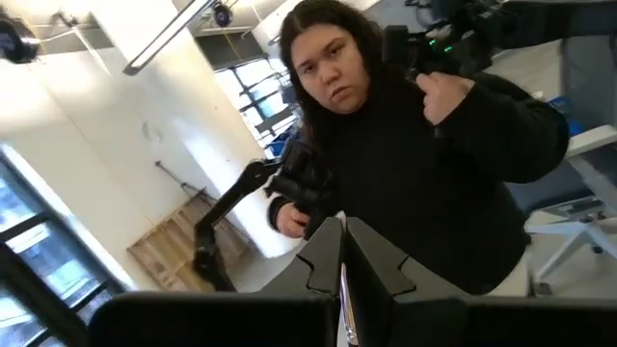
Question: Need to know the nearer one: point (193,45) or the person @ (423,165).
Answer: the person @ (423,165)

Question: How far does point (129,37) lie from the point of view of this shot? [m]
Answer: 2.85 meters

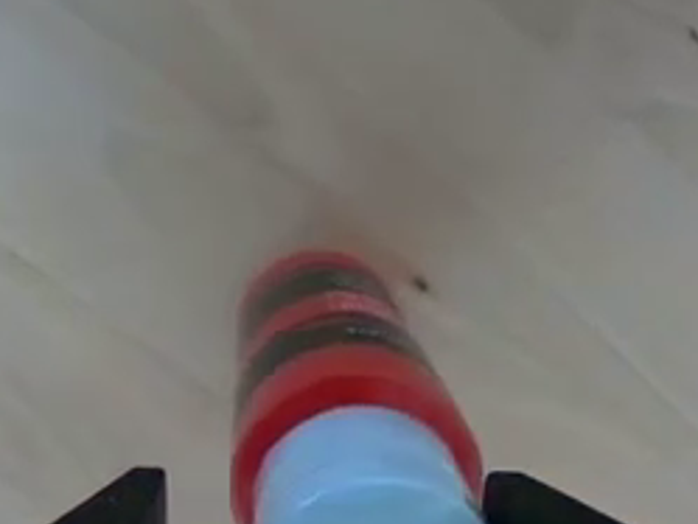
Question: Need to know the nearer one: point (197,214) or the red paint bottle @ (363,455).
Answer: the red paint bottle @ (363,455)

Question: How far does point (531,149) lie from the point of view of this shot? [m]
Answer: 0.19 meters

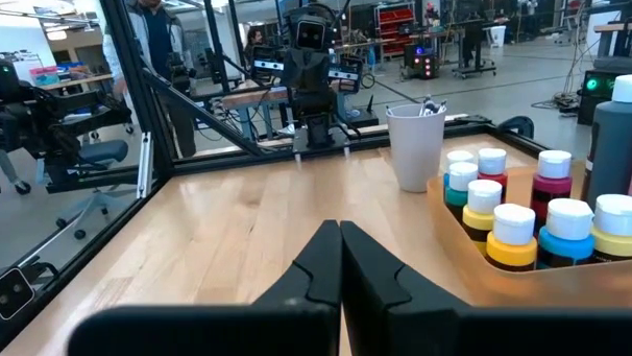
Question: Need to know the nearer one: point (491,20) or point (579,134).
Answer: point (579,134)

Question: How far does point (421,63) lie from the point of view of this shot? [m]
Answer: 5.48 meters

